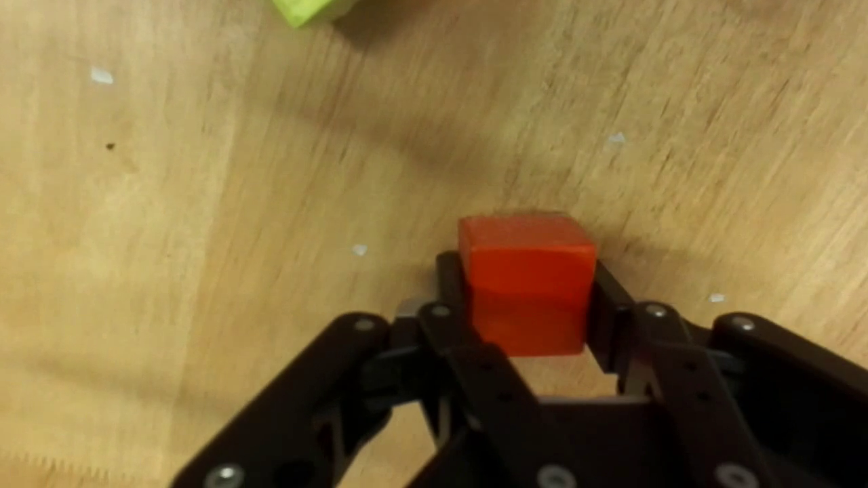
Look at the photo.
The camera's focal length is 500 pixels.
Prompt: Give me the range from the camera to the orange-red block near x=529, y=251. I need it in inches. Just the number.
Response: 5.4

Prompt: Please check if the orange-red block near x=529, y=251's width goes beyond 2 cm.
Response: Yes.

